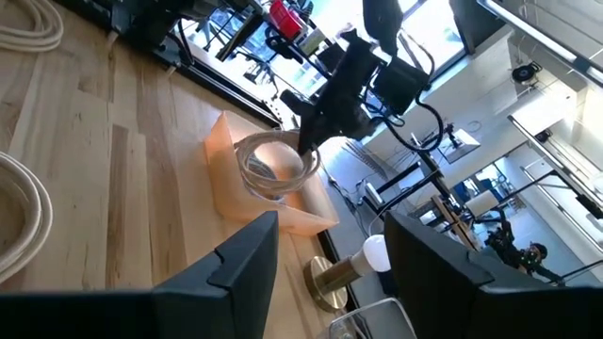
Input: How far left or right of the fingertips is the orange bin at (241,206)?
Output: 115 mm left
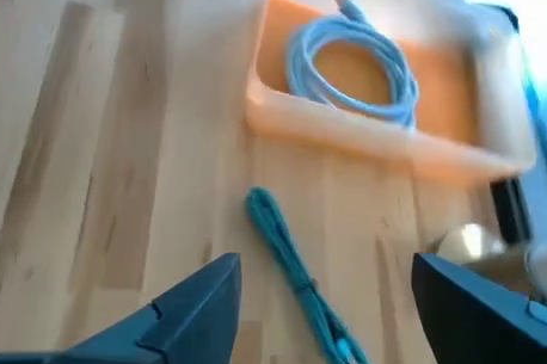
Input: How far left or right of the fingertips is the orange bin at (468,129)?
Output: 175 mm right
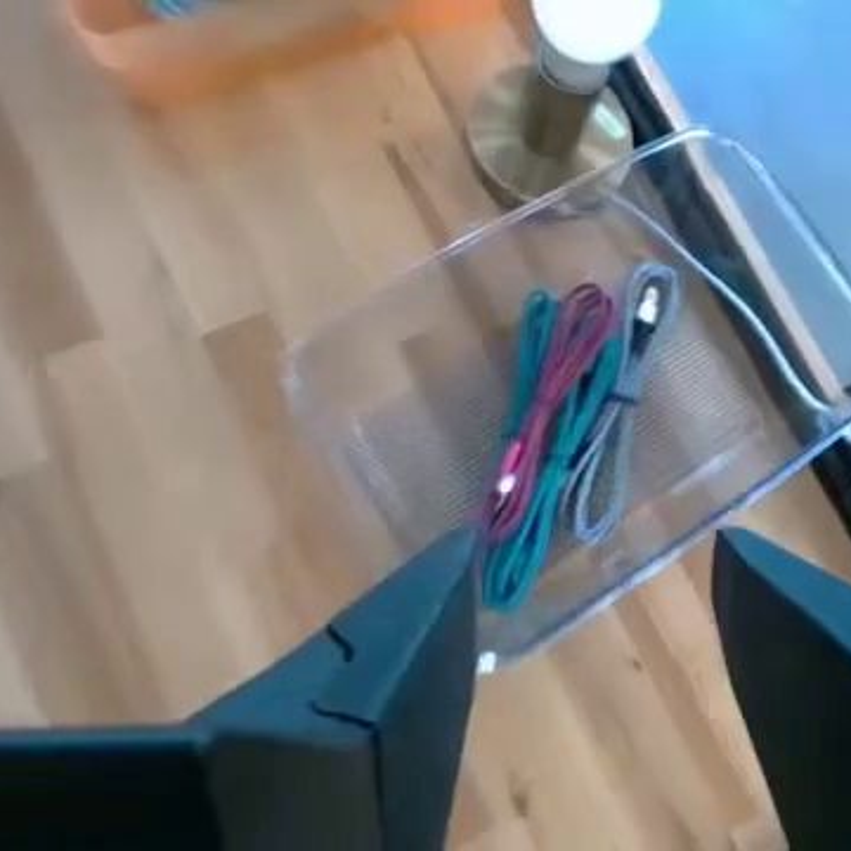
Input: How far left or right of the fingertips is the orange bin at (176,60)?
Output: 209 mm left
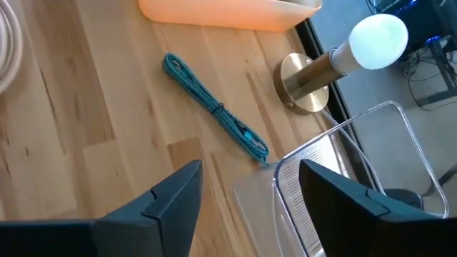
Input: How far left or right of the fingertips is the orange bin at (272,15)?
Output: 44 mm right
